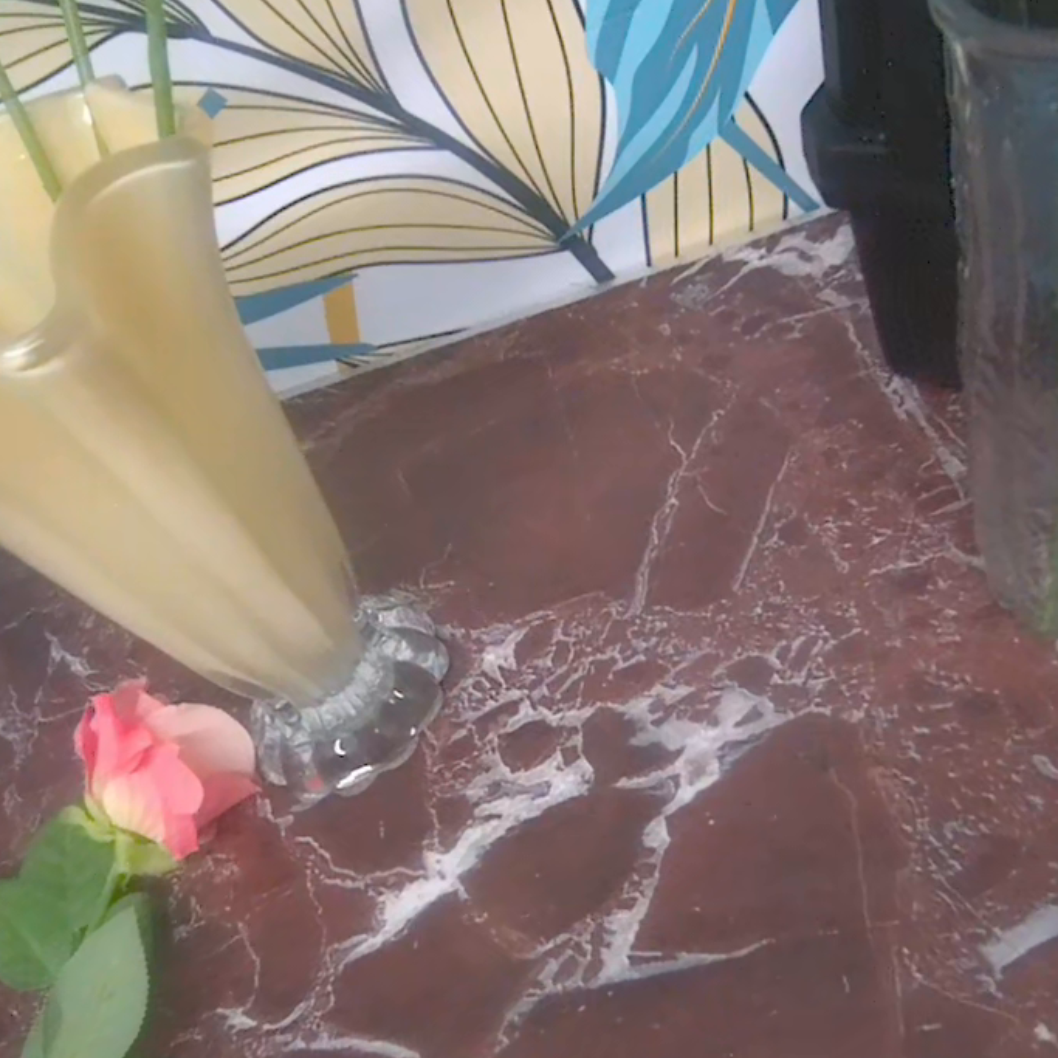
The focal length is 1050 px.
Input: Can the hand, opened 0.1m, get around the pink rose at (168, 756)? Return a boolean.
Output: true
